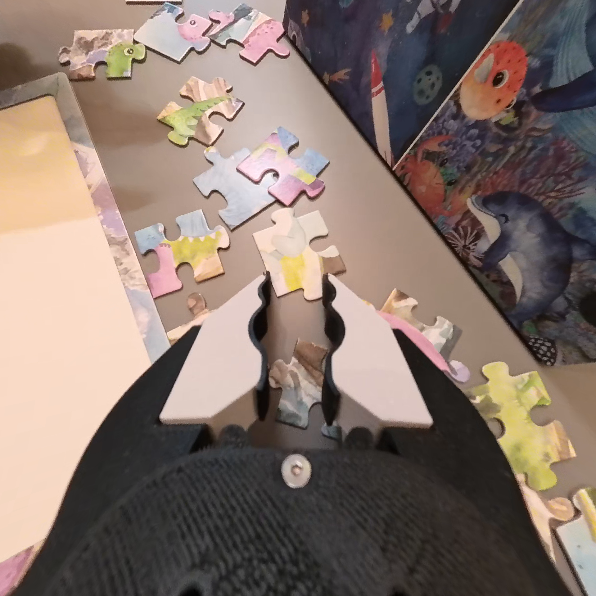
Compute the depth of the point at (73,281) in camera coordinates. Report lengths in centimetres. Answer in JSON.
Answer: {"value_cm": 15.3}
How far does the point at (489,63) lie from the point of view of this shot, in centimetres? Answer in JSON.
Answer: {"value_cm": 11.2}
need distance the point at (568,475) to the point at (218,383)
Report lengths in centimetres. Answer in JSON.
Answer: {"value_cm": 19.2}
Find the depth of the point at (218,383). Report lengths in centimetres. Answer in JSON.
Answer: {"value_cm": 7.2}
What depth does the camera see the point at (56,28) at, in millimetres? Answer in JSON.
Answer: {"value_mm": 198}
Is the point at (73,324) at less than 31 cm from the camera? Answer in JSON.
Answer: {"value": true}
